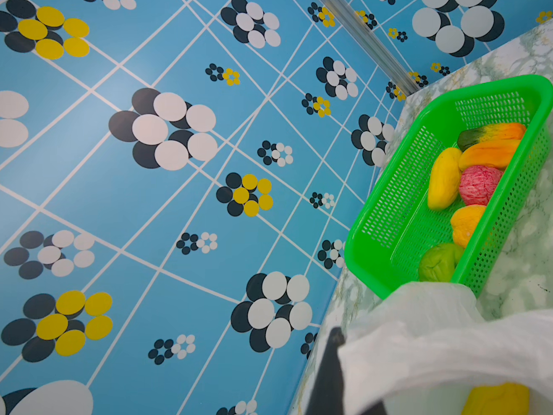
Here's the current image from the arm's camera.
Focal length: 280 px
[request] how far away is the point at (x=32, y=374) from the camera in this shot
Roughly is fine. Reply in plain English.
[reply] It's 52 cm away.
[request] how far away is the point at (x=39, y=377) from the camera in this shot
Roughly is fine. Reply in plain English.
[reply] It's 52 cm away.
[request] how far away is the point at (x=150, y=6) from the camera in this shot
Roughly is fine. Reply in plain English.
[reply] It's 60 cm away.
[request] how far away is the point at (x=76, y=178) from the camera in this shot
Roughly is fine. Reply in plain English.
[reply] It's 55 cm away.
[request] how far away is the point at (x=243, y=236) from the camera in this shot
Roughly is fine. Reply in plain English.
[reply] It's 64 cm away.
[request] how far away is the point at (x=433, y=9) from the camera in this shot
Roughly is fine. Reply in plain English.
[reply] It's 61 cm away.
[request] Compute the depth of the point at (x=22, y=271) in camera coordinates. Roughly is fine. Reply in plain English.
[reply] 52 cm or so.
